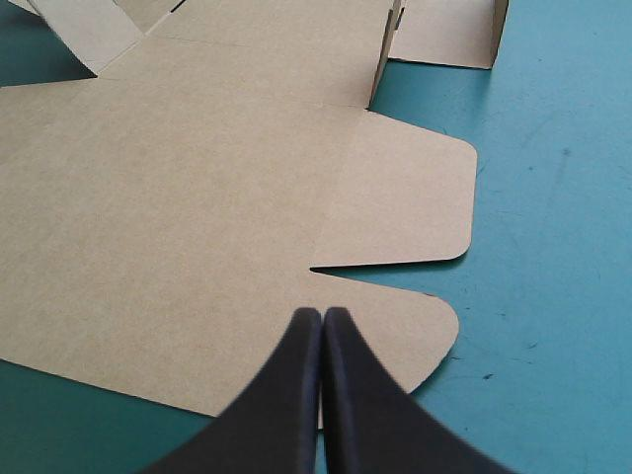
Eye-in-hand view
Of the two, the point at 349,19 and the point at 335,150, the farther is the point at 349,19.
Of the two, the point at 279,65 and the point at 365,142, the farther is the point at 279,65.
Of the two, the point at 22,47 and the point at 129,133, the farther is the point at 22,47.
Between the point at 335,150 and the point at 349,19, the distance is 240 mm.
